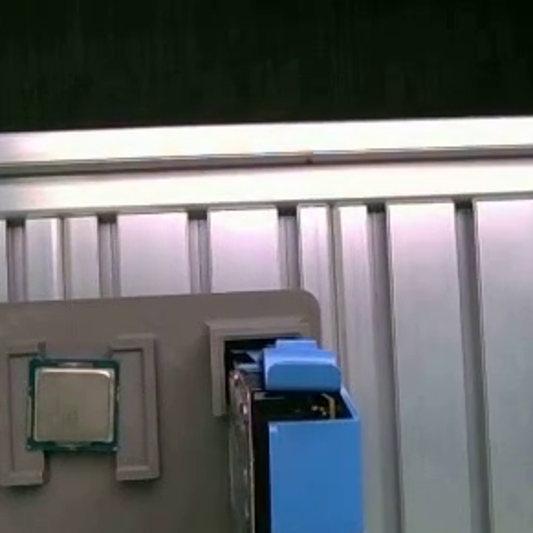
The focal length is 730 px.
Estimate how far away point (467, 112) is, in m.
1.128
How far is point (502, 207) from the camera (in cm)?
32.5
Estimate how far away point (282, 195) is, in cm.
32.0
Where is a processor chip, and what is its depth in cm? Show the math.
Location: (74, 392)
Endpoints: (74, 359), (74, 449)
Apparent size = 449 - 359 = 90 px
True size ≈ 3.6 cm
Distance from the camera = focal length * true size / apparent size = 730 * 3.6 / 90 = 29.2 cm
